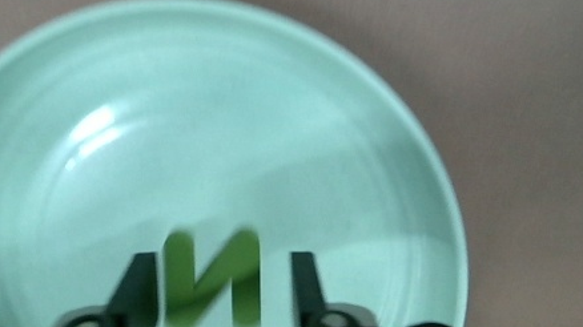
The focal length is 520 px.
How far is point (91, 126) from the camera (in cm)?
19.1
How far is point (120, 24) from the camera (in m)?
0.17
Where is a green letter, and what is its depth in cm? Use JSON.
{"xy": [234, 266], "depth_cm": 16.1}
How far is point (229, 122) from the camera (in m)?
0.19
